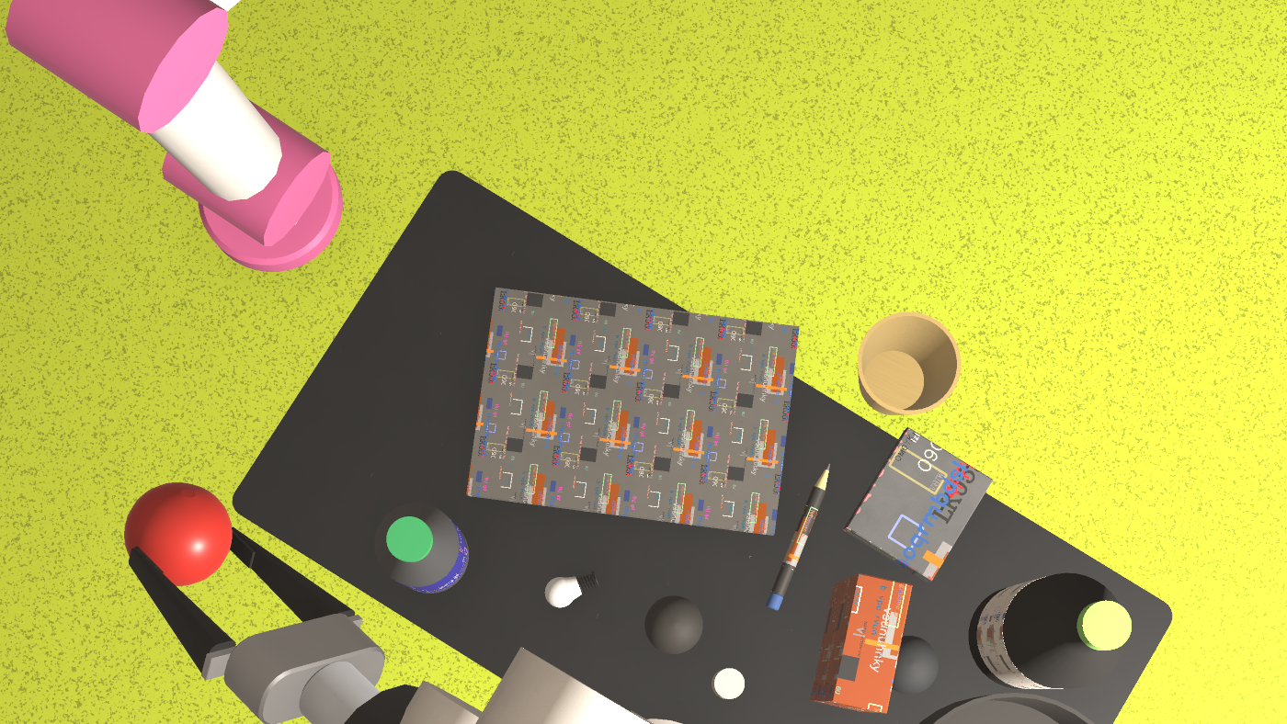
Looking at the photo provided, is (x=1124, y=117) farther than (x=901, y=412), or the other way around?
(x=1124, y=117)

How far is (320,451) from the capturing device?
1.677 m

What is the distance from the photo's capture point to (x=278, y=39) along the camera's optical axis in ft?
5.662

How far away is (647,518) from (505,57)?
1.222 feet

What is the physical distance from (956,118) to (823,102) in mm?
103

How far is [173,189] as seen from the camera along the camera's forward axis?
1707 mm

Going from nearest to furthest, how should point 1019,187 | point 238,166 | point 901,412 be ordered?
point 238,166, point 901,412, point 1019,187

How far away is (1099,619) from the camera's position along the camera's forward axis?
1.365m

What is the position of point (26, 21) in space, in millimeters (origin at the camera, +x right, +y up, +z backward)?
(-325, 180, -1181)

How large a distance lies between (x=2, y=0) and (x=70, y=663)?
1.681ft

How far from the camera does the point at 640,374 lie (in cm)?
167.4

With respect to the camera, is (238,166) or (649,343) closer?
(238,166)

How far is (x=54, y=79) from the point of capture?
1.719 metres

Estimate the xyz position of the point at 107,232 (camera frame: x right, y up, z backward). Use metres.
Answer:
(-0.408, 0.098, -1.702)

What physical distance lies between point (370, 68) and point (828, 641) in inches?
22.05

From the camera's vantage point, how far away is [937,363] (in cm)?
164.8

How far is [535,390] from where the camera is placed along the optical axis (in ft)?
5.484

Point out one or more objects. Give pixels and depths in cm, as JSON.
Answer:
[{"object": "bottle", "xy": [1049, 633], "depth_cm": 143.9}, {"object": "box", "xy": [917, 504], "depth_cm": 165.0}]
